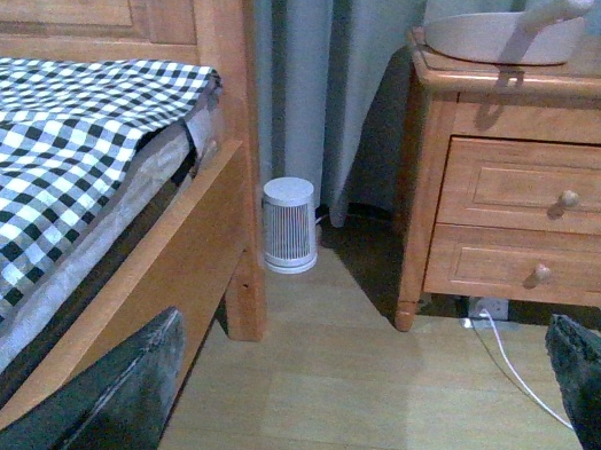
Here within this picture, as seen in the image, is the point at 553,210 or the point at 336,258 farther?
the point at 336,258

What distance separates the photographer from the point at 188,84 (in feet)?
1.68

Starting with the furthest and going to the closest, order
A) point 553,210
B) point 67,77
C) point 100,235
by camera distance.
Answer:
1. point 553,210
2. point 67,77
3. point 100,235

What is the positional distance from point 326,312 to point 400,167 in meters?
0.35

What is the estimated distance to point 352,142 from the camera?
3.309 feet

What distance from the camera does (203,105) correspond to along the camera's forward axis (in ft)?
1.74

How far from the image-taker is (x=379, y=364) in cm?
81.4

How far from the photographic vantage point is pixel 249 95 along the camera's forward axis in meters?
0.60

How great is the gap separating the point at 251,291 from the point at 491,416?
43.9cm

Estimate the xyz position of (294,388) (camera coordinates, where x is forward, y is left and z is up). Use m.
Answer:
(0.774, 0.010, -0.279)

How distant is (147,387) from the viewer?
0.08 metres

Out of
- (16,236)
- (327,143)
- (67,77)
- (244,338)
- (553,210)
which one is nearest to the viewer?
(16,236)

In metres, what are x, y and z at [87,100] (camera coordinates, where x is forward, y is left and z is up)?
(0.446, 0.202, 0.119)

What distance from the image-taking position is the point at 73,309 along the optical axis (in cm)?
32.1

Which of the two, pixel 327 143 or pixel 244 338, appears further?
pixel 327 143

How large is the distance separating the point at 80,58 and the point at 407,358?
70.0 centimetres

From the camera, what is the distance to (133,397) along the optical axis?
79 millimetres

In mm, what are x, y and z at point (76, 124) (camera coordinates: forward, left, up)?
(384, 184, 83)

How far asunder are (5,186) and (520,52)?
0.63 meters

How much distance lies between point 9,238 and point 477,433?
68.7cm

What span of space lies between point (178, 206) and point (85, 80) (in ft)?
0.61

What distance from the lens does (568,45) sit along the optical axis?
617mm

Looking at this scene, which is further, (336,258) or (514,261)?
(336,258)
